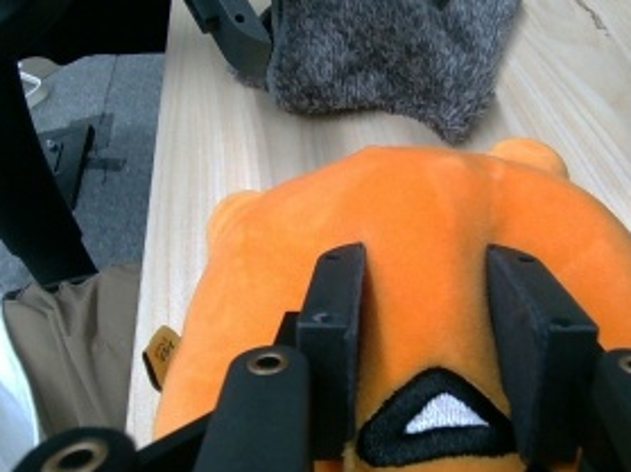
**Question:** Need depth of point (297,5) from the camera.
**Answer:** Approximately 259 mm

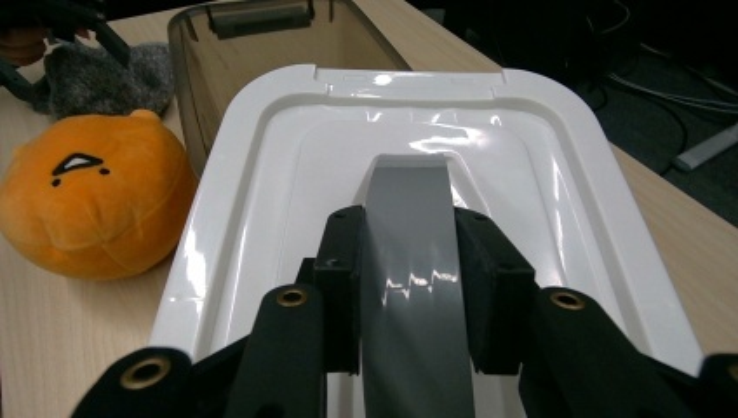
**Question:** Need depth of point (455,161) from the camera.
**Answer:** Approximately 171 mm

